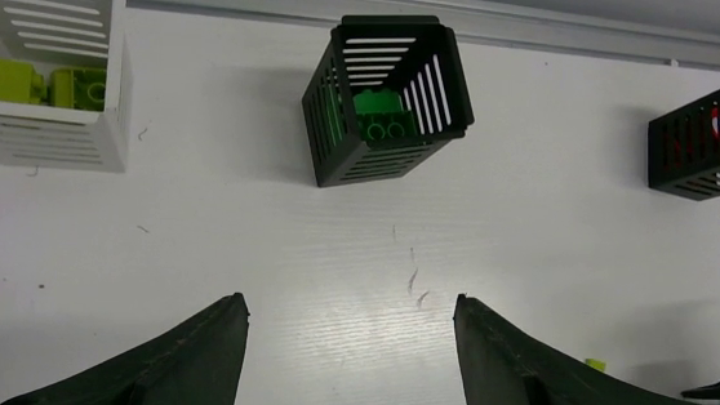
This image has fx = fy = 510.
On which side, left or right, of the fingers is the white bin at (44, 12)?
Answer: Left
How much approach distance remains between the fingertips and the white bin (cm)?
Answer: Approximately 20.9 cm
